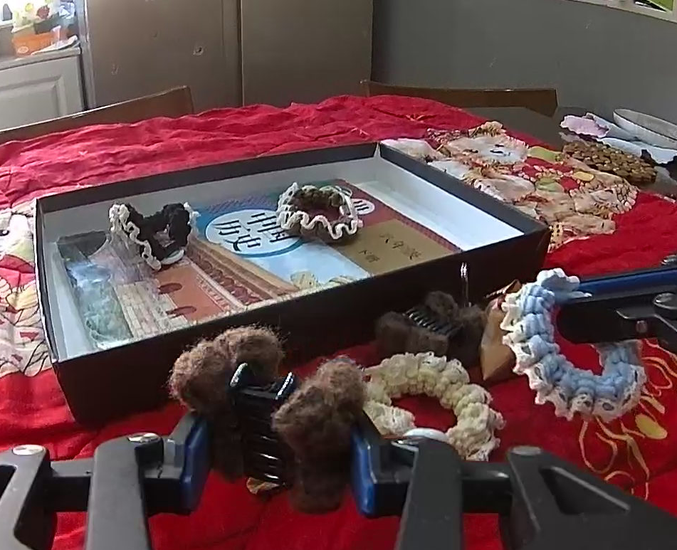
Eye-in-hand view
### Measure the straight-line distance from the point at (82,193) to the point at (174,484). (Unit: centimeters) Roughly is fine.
34 centimeters.

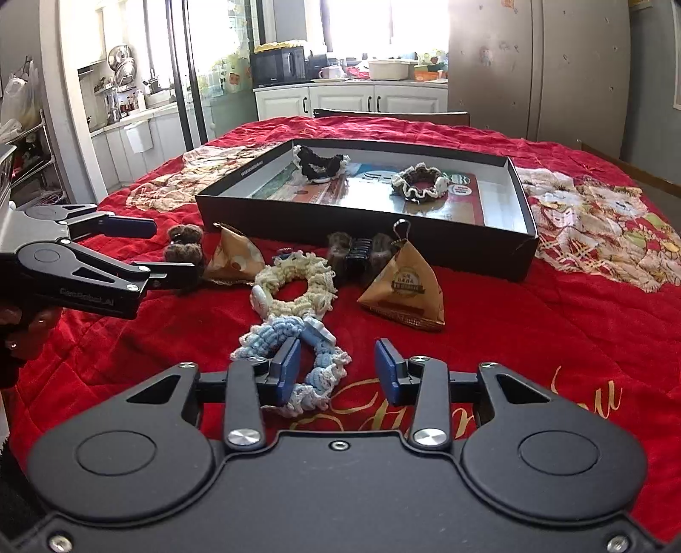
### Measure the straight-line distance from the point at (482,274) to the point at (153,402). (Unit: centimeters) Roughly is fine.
23 centimeters.

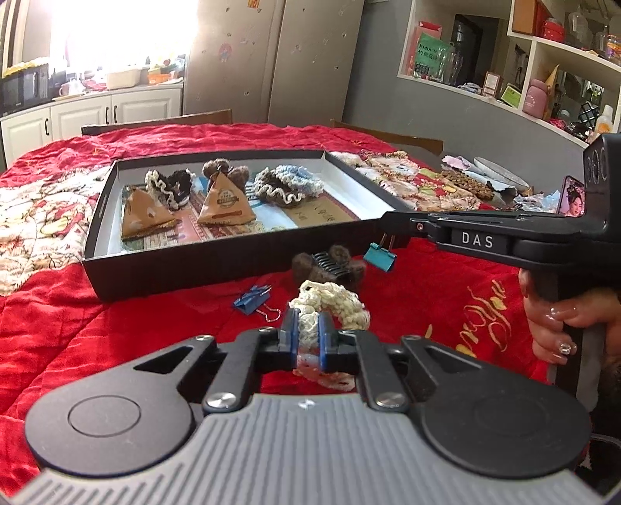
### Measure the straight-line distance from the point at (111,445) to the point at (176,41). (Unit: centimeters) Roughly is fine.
231 centimeters.

